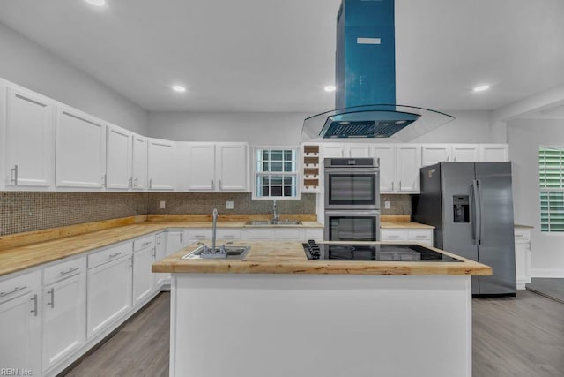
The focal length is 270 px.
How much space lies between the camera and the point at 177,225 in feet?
12.6

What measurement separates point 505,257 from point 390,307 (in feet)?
9.77

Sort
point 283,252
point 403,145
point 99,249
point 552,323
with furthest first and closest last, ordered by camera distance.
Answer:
point 403,145 > point 552,323 > point 99,249 > point 283,252

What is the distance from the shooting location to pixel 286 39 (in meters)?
2.38

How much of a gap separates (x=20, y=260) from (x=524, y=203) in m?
6.41

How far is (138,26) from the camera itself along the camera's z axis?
2207 mm

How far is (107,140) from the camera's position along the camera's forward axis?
2.94 metres

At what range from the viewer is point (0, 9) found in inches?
79.1

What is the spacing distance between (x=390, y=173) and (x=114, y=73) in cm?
395

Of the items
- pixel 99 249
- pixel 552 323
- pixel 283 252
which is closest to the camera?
pixel 283 252

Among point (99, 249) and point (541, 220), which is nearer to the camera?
point (99, 249)

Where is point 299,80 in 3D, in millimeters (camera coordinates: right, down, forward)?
(209, -1307, 3244)

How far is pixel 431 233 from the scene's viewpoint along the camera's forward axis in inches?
149

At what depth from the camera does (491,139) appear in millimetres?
4477

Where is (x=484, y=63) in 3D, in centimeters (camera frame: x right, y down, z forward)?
(214, -132, 282)

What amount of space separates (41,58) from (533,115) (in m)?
6.55

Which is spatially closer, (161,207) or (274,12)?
(274,12)

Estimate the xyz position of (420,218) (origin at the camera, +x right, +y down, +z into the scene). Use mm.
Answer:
(2172, 469, 4176)

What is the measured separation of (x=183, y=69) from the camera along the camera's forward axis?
296 centimetres

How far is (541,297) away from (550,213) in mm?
1793

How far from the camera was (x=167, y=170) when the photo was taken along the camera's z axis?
13.2 ft

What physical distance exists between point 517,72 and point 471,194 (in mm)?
1510

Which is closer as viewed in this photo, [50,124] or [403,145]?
[50,124]
